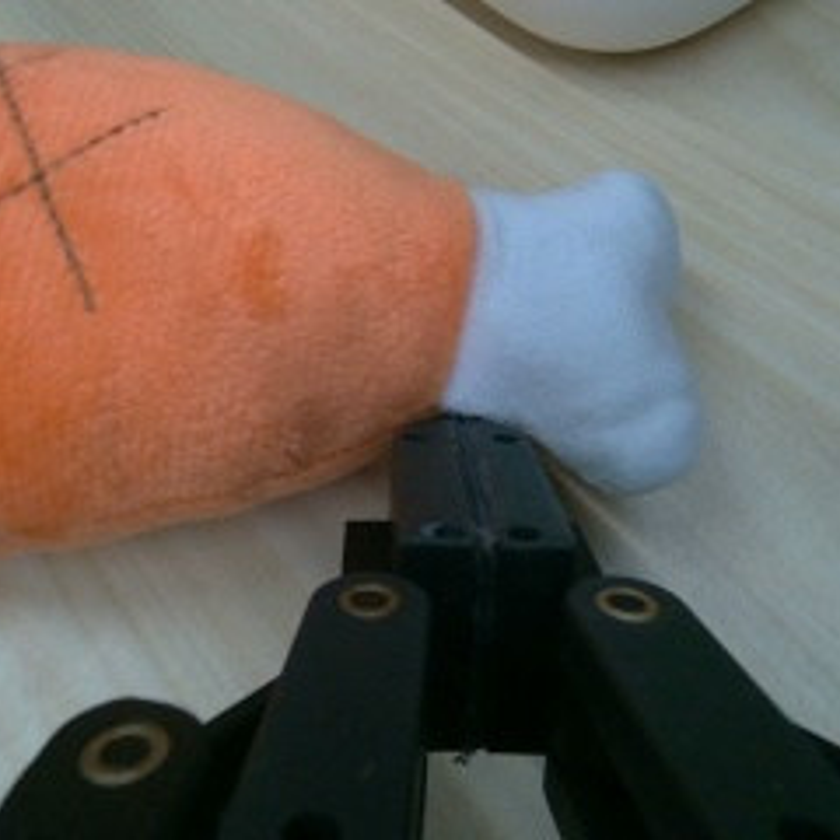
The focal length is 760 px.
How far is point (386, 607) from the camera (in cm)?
6.9
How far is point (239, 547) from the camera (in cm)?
12.0
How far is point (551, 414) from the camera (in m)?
0.105
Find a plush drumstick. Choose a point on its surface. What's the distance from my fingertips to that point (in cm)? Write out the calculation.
Where the fingertips would meet: at (437, 463), depth ≈ 11.2 cm
Plush drumstick: at (54, 299), depth ≈ 9.3 cm
Ahead = object depth − fingertip depth = 9.3 − 11.2 = -1.9 cm
Right of the fingertips ≈ -4.9 cm
Down from the fingertips ≈ -2.1 cm
Distance = √(ahead² + right² + down²) = √((-1.9)² + (-4.9)² + (-2.1)²) = 5.7 cm
